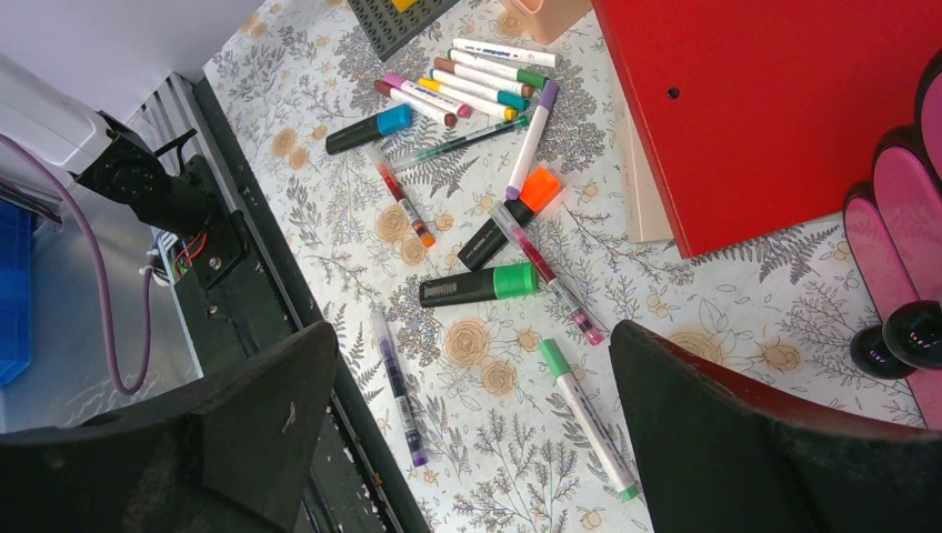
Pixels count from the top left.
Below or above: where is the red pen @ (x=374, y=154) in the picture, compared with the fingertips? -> above
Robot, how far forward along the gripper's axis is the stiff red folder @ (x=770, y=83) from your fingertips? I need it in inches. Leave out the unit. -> 8.4
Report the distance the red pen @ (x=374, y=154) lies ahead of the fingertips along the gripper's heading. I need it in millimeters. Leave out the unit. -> 336
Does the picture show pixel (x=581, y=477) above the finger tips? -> no
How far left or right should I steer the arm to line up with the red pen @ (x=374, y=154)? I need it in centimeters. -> 10.5 to the left
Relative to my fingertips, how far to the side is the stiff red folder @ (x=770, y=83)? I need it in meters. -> 0.194 to the right
